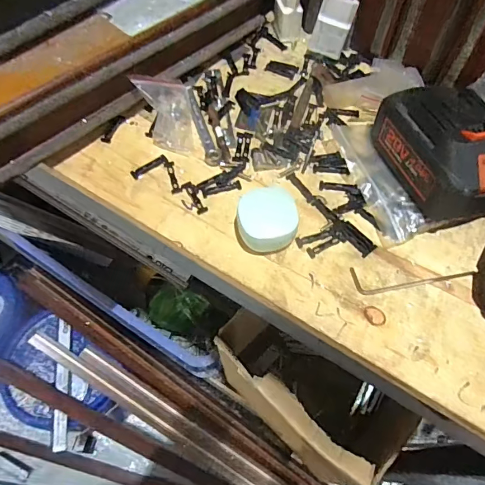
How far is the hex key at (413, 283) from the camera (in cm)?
30.5
